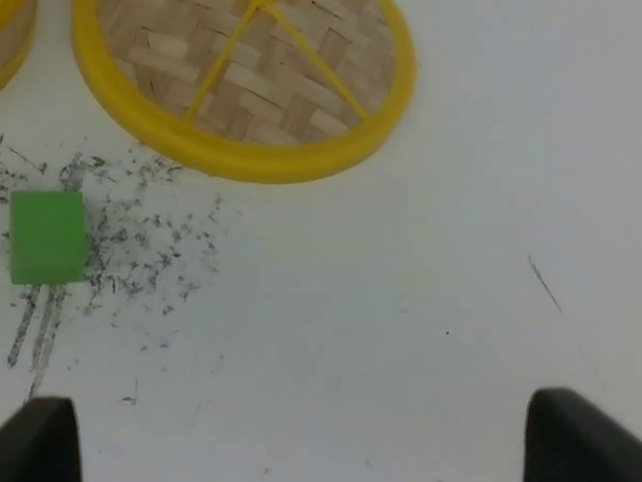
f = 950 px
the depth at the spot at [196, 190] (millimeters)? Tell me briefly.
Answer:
Close to 531 millimetres.
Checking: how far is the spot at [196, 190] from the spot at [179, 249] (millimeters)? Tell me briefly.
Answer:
42 millimetres
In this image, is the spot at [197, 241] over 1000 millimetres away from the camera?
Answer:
No.
